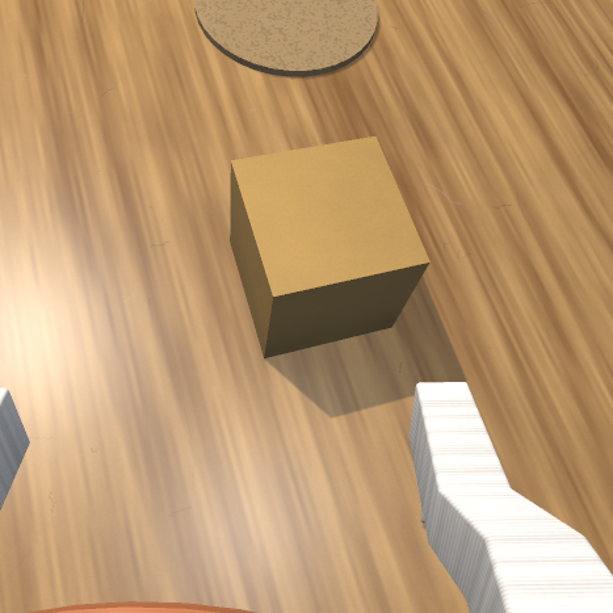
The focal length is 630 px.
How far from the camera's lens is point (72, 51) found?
11.97 inches

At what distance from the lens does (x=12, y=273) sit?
0.251 m

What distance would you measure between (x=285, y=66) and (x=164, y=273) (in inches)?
4.95

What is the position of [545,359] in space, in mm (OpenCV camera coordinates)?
(99, 22, 262)

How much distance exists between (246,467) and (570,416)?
0.130m

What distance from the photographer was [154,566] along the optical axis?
212 mm

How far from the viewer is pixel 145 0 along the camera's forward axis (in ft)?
1.064

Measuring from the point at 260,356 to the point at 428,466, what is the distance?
0.148 meters

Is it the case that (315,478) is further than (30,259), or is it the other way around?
(30,259)

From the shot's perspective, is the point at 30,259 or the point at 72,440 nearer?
the point at 72,440

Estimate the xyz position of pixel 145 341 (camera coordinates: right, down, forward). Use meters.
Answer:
(-0.062, 0.014, 0.245)

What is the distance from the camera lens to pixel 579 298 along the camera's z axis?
27.6 centimetres

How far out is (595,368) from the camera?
0.262 m

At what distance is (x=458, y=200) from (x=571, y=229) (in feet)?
0.177

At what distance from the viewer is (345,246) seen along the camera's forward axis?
210 millimetres

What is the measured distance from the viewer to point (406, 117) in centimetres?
31.0

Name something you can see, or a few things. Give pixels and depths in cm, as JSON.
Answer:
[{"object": "coaster", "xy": [285, 9], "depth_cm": 32.7}, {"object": "block", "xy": [322, 244], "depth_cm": 20.9}]
